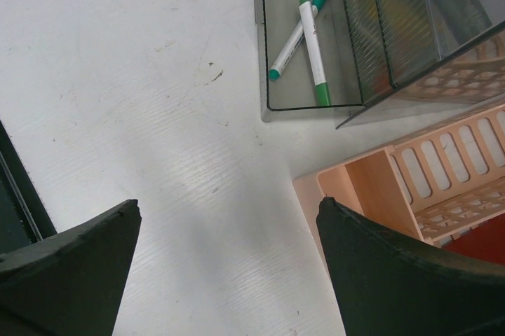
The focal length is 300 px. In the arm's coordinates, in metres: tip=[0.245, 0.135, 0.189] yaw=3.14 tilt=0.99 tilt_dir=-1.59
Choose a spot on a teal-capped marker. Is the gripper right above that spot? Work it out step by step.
Teal-capped marker: at (293, 41)
Spot straight below the gripper: (227, 204)
Error right in the image: about 0.072 m
Error up in the image: about 0.174 m
Image right, in the arm's axes = (cos(yaw), sin(yaw)) = (cos(3.14), sin(3.14)) = (-1.000, 0.002)
Image up, in the arm's axes = (-sin(yaw), cos(yaw)) = (-0.002, -1.000)
Move = error right * image right + error up * image up = 0.072 * (-1.000, 0.002) + 0.174 * (-0.002, -1.000) = (-0.072, -0.174) m
New position = tip + move = (0.245, 0.135) + (-0.072, -0.174) = (0.173, -0.039) m
Distance to move = sqrt((-0.072)^2 + (-0.174)^2) = 0.188 m
Lined up (within 0.02 m)? 0.188 >= 0.02, so no
